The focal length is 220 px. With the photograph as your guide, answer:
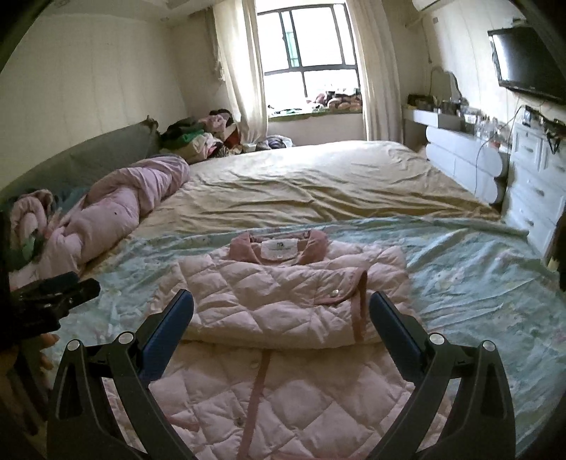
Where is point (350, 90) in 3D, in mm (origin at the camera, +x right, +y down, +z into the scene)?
(906, -1858, 2290)

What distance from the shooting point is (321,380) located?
0.24 meters

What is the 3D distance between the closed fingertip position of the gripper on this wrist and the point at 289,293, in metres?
0.23

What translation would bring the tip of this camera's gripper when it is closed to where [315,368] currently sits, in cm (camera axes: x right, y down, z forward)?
(4.8, 15.6, 13.2)

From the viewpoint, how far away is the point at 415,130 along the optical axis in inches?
84.70

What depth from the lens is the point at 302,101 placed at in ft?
8.59

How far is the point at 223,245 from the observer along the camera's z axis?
0.62 metres

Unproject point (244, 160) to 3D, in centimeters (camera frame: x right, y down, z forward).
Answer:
(-27.7, -54.7, 156.6)

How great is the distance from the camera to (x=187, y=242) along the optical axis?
2.198 ft

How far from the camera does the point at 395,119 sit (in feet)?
7.15

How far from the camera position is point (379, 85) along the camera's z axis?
197.3cm

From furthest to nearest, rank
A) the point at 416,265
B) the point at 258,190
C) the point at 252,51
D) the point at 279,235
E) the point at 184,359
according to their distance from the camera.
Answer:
the point at 252,51 → the point at 258,190 → the point at 279,235 → the point at 416,265 → the point at 184,359

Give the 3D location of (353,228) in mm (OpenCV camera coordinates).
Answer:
(197, -11, 572)

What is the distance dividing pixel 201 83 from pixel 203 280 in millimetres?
3015

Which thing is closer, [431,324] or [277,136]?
[431,324]

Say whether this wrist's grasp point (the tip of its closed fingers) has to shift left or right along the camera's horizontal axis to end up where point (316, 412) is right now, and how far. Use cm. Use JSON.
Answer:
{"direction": "right", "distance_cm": 4.3}

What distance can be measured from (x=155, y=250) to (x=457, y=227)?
38.34 inches

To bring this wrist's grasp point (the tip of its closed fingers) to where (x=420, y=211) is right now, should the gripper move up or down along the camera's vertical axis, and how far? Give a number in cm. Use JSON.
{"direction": "up", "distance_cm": 10.4}

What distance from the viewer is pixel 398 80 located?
1901 millimetres

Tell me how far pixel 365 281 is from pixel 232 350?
0.24 meters

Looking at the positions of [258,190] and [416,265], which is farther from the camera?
[258,190]

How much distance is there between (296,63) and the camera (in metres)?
2.57

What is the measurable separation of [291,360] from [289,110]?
2.95 meters

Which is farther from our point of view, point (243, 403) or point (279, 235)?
point (279, 235)

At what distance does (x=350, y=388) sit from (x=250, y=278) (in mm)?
249

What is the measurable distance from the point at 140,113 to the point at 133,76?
497 mm

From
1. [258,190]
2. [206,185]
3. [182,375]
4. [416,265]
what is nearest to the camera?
[182,375]
